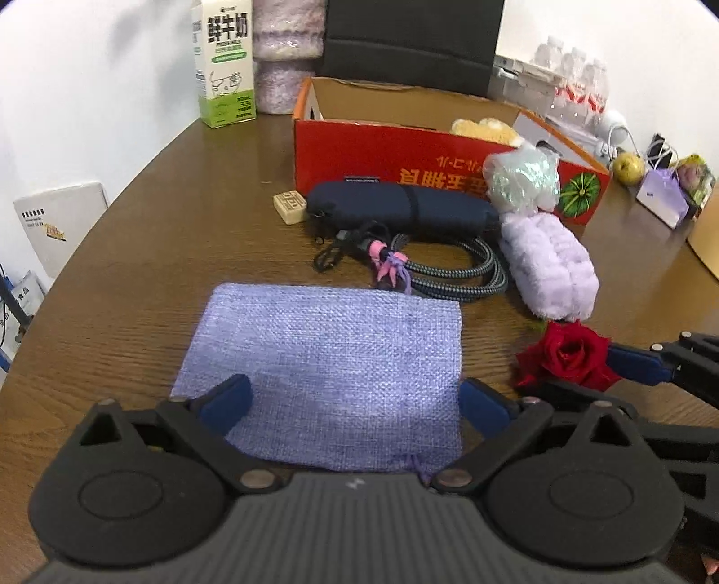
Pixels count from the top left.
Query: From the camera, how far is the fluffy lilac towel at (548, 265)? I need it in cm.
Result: 18.9 centimetres.
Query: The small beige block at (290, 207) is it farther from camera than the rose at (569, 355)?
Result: Yes.
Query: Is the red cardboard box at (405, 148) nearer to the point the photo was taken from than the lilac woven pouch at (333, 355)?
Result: No.
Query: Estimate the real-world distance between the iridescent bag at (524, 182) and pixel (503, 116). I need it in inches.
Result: 12.2 inches.
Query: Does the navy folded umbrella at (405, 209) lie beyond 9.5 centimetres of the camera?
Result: Yes.
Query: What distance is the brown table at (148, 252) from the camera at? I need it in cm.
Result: 22.1 centimetres.
